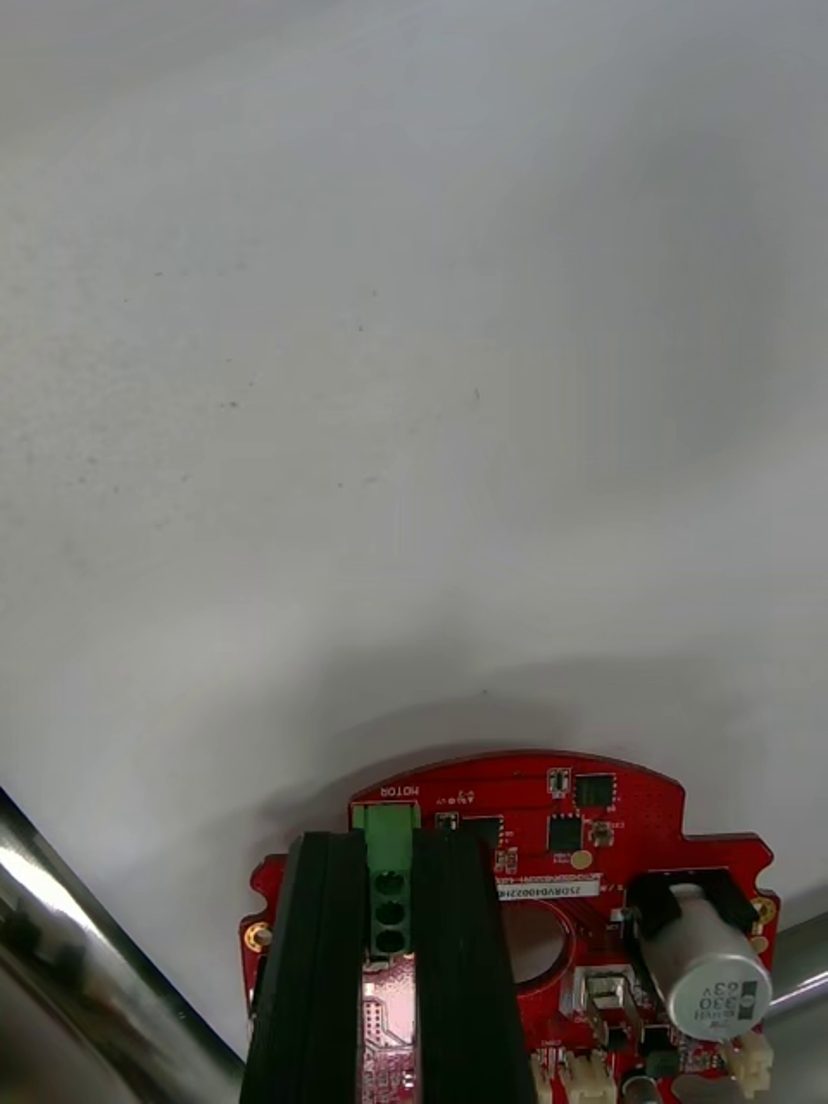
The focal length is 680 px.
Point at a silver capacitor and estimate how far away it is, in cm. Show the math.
Location: (706, 975)
Opposite edges: (671, 922), (742, 1032)
Size in pixels = √((742 − 671)² + (1032 − 922)²) = 131 px
Real size ≈ 2.1 cm
Depth = focal length × real size / size in pixels = 680 × 2.1 / 131 = 10.9 cm
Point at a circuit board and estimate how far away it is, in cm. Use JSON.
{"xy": [570, 837], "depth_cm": 11.4}
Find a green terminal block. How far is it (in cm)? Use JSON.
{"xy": [388, 837], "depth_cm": 10.5}
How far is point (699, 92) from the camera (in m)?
0.083
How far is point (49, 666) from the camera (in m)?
0.098
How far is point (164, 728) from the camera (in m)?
0.105
